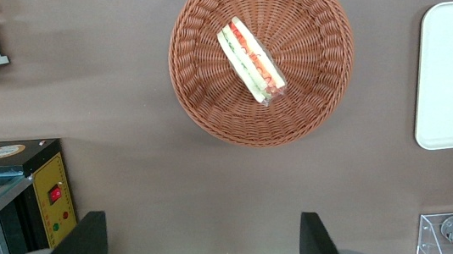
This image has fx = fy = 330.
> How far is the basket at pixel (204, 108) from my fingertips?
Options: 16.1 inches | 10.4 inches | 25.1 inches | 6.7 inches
16.1 inches
